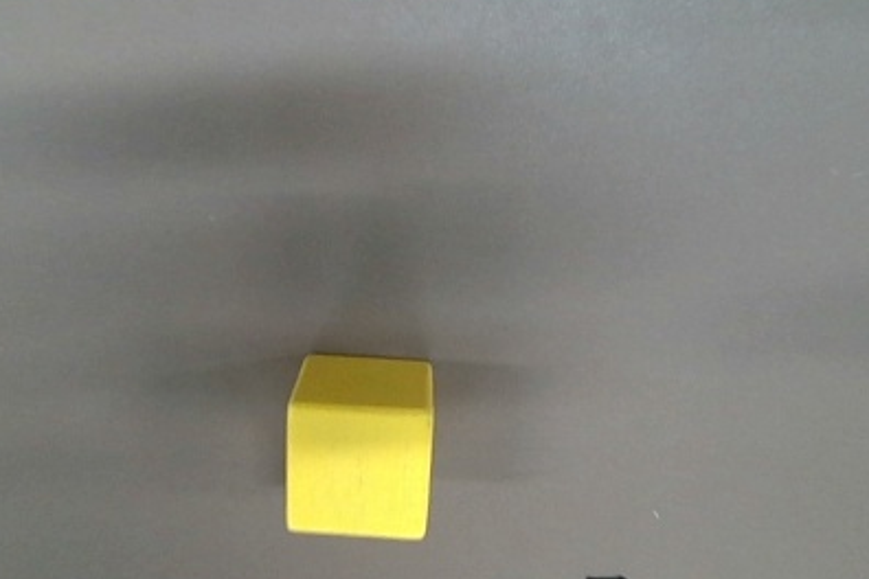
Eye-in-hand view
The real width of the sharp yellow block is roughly forty-eight millimetres.
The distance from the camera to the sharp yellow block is two hundred eighty-six millimetres.
